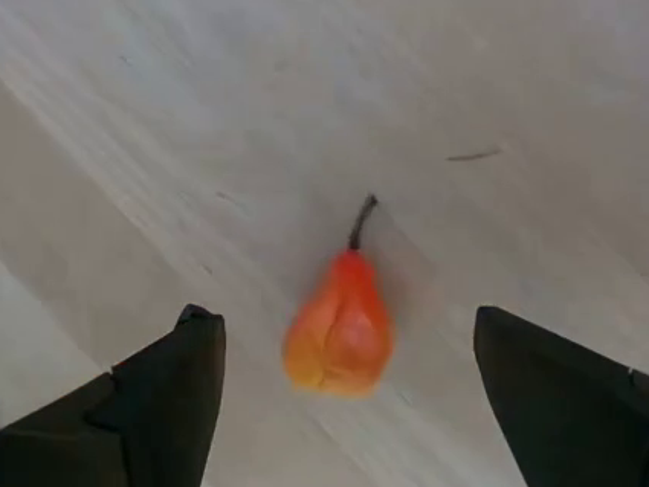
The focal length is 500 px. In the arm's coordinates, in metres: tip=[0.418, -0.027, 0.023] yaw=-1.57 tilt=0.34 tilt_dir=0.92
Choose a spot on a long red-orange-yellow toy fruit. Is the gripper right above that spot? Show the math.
Long red-orange-yellow toy fruit: at (339, 333)
Where the gripper would land: (352, 317)
Offset right in the image: about -0.003 m
Offset up in the image: about -0.004 m
Image right, in the arm's axes = (cos(yaw), sin(yaw)) = (cos(-1.57), sin(-1.57)) = (0.001, -1.000)
Image up, in the arm's axes = (-sin(yaw), cos(yaw)) = (1.000, 0.001)
Move = offset right * image right + offset up * image up = -0.003 * (0.001, -1.000) + (-0.004) * (1.000, 0.001) = (-0.004, 0.003) m
Target = tip + move = (0.418, -0.027) + (-0.004, 0.003) = (0.414, -0.024) m
Length of the move = sqrt((-0.004)^2 + 0.003^2) = 0.005 m
Lined up (within 0.02 m)? 0.005 < 0.02, so yes
